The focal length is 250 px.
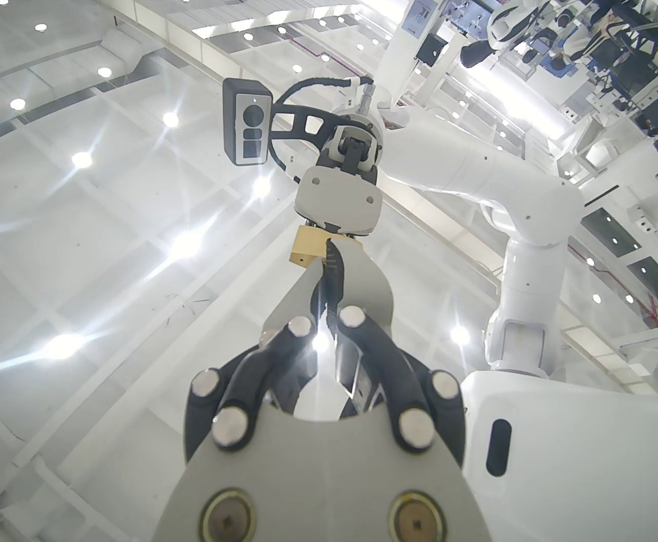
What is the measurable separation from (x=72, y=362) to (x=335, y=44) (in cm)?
705.9

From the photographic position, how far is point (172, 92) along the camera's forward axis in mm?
4129

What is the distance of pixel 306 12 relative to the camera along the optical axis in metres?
4.732

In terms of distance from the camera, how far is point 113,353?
118.84 inches

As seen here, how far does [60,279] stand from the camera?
292.7cm

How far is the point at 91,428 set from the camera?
112.66 inches

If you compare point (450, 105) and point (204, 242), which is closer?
point (204, 242)

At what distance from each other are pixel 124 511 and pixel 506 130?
9244 mm

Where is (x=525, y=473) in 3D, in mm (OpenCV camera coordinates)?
(231, 240, 274)

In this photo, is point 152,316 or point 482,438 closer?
point 482,438

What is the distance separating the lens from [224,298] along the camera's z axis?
394.9 centimetres

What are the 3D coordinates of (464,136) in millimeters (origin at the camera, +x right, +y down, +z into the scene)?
(183, -181, 318)

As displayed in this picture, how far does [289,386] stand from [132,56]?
613.6 centimetres

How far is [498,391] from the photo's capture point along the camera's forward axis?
359 mm

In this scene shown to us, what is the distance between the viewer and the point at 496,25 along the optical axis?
5.347ft

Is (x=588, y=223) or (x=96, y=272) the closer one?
(x=96, y=272)

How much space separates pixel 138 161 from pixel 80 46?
2.152m

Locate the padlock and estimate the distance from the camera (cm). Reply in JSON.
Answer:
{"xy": [308, 249], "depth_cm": 15.3}
